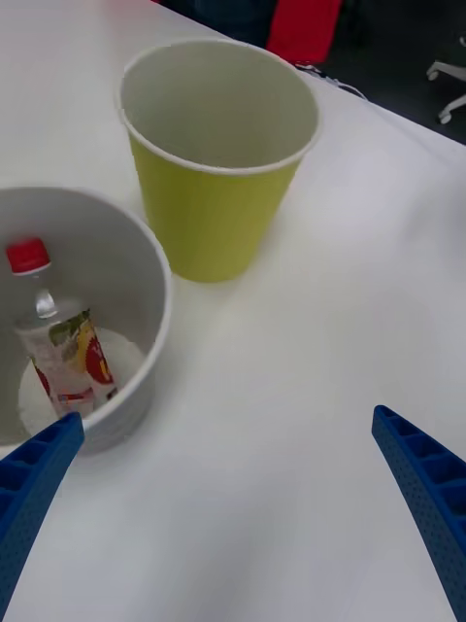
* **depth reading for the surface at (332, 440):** 47.1 cm
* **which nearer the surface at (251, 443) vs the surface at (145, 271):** The surface at (145, 271)
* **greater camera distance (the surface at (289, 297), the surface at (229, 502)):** The surface at (289, 297)
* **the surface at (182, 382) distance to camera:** 48.4 cm
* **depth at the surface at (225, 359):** 50.4 cm
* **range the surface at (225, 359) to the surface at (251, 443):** 11.1 cm
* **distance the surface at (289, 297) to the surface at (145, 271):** 27.9 cm
